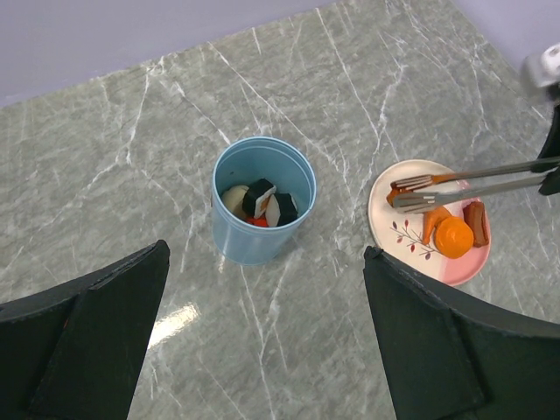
[request] Would moving the gripper 50 centimetres in its pointing direction leave it still before the plate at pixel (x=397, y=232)? True or false?
[reply] false
[request] So is the plate left of the fingers, or right of them?
[reply] right
[request] What's the distance from my viewpoint to the orange round at pixel (x=453, y=238)? A rough figure will do. Write numbers in words.
[reply] fifty centimetres
[request] how much to nudge the hand left or right for the orange round at pixel (x=453, y=238)
A rough figure will do. Write numbers in words.
[reply] twenty-six centimetres right
